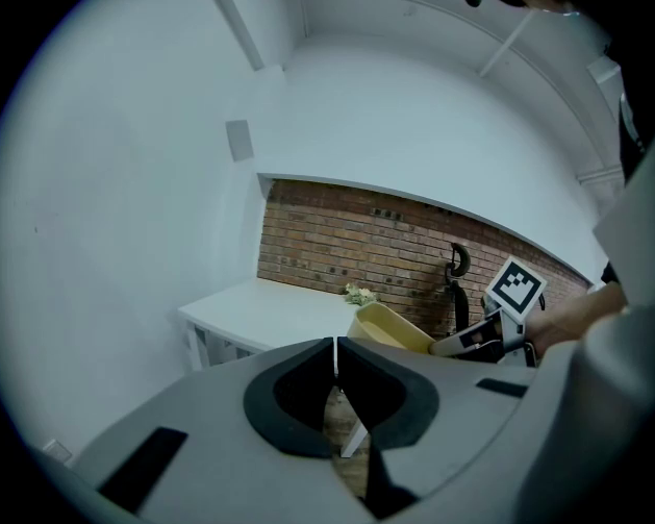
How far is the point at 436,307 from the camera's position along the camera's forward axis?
0.935 metres

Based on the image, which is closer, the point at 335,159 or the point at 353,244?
the point at 335,159

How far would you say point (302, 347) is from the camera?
0.302ft

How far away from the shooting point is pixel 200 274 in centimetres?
72.0

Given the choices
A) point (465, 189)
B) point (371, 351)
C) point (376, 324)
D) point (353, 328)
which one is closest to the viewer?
point (371, 351)

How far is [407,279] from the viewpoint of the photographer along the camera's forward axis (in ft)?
3.085

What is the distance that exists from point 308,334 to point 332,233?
63.0 cm

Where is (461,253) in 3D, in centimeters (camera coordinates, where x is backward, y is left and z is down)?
(-62.8, -65.8, -4.0)

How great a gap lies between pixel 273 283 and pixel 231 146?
0.865 m

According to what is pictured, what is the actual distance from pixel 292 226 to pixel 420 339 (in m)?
0.915

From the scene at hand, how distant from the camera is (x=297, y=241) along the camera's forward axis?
0.983 metres

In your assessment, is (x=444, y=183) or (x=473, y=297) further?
(x=473, y=297)

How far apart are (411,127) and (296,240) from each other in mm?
1013

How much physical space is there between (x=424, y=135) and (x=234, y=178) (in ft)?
3.799

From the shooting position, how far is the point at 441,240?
0.897m

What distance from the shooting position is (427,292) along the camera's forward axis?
0.934 m

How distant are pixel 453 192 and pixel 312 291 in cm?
104.3

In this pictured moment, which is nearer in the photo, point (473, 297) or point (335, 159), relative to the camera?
point (335, 159)

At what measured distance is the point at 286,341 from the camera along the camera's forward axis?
446 mm

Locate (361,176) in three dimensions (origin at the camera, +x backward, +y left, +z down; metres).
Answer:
(-0.769, -0.182, -0.459)

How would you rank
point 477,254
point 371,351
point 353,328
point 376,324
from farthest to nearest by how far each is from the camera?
point 477,254 → point 376,324 → point 353,328 → point 371,351

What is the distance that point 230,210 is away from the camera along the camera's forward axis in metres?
0.802

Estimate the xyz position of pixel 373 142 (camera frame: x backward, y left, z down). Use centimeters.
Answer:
(-73.9, -25.4, -67.7)
